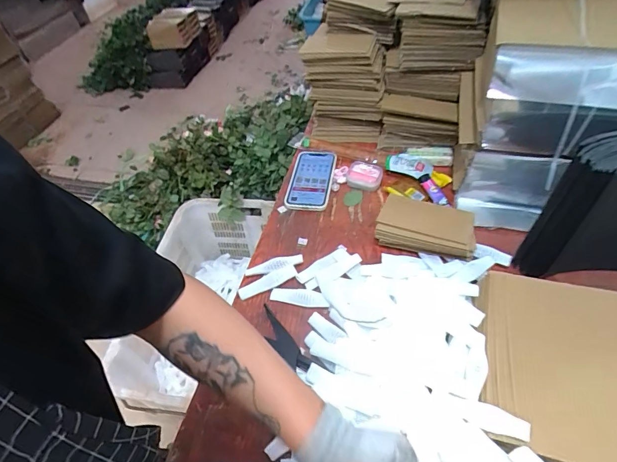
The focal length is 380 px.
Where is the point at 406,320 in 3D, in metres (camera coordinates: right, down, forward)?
(0.127, 0.115, 0.495)

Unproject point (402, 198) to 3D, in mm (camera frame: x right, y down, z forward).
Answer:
(162, -56, 659)

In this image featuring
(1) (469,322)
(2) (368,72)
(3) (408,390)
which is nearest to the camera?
(3) (408,390)

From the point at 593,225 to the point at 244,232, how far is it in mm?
1169

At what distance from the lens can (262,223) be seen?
142.7cm

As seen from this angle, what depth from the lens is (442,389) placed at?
41.9 centimetres

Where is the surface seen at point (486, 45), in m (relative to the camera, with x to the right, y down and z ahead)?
(0.311, -0.325, 0.670)

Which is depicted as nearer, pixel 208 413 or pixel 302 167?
pixel 208 413

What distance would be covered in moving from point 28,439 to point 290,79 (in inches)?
108.04

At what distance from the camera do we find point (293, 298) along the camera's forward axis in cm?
56.2

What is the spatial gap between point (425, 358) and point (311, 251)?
0.250 meters

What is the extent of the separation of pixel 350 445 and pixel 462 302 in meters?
0.254

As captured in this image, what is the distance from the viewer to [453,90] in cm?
73.7

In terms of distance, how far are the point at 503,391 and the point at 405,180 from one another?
1.285ft

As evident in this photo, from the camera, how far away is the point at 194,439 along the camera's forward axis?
1.490 ft

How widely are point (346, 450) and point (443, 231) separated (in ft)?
1.177

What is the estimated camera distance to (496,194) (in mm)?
656

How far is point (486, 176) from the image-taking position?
657 mm

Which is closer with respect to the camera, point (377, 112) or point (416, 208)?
point (416, 208)

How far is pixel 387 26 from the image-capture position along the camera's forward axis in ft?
2.453

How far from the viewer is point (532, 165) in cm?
60.3

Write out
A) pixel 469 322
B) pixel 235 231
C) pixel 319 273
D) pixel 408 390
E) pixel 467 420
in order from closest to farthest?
1. pixel 467 420
2. pixel 408 390
3. pixel 469 322
4. pixel 319 273
5. pixel 235 231

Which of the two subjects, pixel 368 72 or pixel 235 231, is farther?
pixel 235 231
